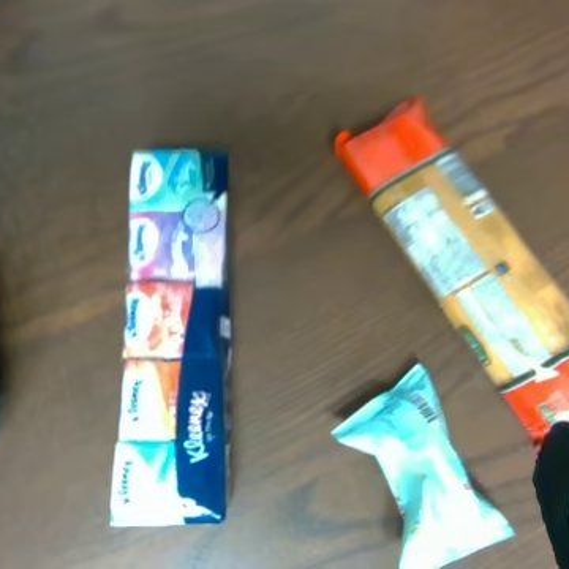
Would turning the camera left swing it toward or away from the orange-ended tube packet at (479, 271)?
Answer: away from
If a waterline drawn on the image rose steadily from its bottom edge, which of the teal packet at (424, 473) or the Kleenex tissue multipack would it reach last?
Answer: the Kleenex tissue multipack
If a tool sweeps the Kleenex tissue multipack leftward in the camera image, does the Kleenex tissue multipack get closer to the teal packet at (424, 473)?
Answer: no
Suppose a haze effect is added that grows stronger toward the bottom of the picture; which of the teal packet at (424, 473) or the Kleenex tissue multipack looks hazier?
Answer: the teal packet
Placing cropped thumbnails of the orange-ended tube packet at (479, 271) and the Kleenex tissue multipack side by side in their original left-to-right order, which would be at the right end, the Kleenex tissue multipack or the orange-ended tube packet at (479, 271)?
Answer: the orange-ended tube packet
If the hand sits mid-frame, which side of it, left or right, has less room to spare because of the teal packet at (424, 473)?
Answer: right
